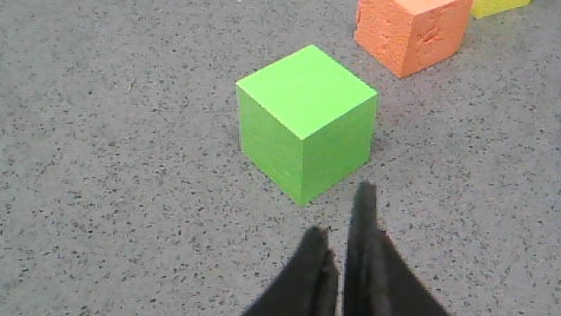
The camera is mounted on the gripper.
A gripper closing on the green cube needs an opening of about nine centimetres.
The depth of the green cube is thirty-two centimetres.
